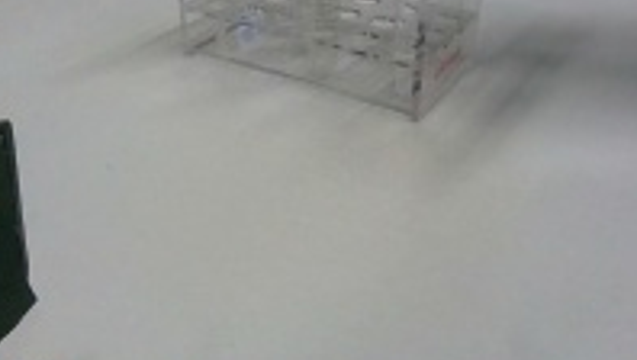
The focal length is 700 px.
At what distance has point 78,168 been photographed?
32.0 cm

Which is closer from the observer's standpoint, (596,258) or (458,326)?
(458,326)

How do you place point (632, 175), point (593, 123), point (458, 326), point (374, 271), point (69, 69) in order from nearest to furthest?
point (458, 326) < point (374, 271) < point (632, 175) < point (593, 123) < point (69, 69)

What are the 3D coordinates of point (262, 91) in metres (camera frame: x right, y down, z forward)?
(-0.031, -0.049, 0.380)

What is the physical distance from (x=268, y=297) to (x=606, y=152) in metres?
0.182

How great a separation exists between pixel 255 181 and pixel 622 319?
0.156 metres

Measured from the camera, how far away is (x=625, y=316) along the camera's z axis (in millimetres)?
250

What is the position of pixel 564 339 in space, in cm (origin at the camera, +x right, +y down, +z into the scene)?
(8.2, 5.3, 24.1)

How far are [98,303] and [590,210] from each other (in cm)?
20.1

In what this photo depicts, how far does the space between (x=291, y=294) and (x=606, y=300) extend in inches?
4.44

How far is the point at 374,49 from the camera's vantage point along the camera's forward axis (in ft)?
1.160

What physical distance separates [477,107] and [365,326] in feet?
0.544

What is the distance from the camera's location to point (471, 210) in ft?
0.976

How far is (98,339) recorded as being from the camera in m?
0.238

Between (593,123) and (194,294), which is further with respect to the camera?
(593,123)

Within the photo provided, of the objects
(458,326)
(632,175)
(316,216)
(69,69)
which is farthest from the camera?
(69,69)

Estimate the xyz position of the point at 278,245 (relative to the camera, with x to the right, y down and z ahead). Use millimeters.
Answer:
(-16, 26, 279)

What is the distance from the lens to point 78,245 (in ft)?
0.906

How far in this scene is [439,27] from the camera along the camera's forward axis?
342mm

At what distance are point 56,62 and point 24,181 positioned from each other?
0.399 feet

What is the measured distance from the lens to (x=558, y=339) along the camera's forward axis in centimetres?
24.1

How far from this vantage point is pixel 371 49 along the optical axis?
354 millimetres

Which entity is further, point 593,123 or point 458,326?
point 593,123
